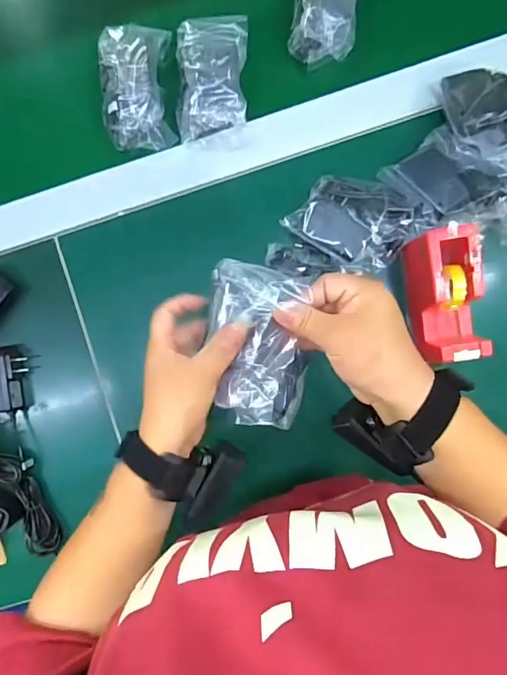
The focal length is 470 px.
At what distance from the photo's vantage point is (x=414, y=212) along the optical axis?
0.511m

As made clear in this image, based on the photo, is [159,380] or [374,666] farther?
[159,380]

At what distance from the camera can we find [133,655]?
0.703 ft

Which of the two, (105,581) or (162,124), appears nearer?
(105,581)

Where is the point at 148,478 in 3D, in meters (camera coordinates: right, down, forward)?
(-0.076, 0.102, 0.326)

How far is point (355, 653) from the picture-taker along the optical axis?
0.632 ft

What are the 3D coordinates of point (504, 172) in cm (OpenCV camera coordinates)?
(24.4, -16.0, 48.0)

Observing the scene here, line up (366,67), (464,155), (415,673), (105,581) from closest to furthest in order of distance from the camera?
(415,673), (105,581), (464,155), (366,67)

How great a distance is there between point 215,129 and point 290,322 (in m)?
0.292

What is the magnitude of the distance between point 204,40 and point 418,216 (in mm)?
295

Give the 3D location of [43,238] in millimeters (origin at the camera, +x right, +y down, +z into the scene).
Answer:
(-240, -112, 532)

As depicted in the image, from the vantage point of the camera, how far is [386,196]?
50.5 centimetres

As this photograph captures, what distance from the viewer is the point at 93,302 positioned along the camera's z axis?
563mm

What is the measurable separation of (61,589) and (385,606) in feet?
0.776

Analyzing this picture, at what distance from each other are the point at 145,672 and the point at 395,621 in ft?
0.386

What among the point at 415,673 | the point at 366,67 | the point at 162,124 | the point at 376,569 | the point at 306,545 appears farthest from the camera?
the point at 366,67

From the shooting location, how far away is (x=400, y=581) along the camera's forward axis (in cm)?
21.8

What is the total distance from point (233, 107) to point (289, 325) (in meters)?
0.301

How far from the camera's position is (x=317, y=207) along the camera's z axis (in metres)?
0.499

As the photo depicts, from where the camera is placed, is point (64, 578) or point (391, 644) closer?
point (391, 644)

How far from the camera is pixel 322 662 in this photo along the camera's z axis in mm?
192

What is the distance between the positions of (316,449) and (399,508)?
1.013 feet

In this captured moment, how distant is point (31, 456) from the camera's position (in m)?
0.526
